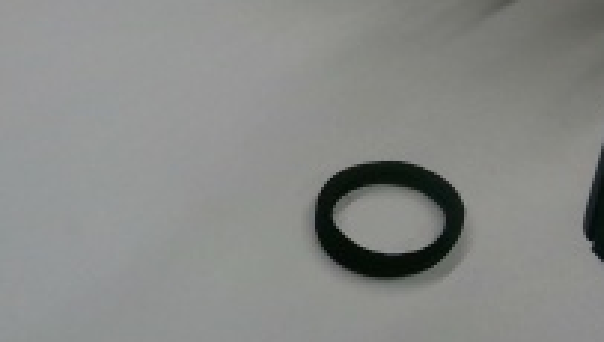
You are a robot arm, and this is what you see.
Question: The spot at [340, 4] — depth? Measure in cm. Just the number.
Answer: 33

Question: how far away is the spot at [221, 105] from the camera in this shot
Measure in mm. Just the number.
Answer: 261

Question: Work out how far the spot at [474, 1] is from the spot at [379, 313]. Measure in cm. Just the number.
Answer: 20

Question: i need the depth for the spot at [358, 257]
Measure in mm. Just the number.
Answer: 200

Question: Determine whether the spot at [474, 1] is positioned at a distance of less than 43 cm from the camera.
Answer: yes

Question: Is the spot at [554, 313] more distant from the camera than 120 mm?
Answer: yes

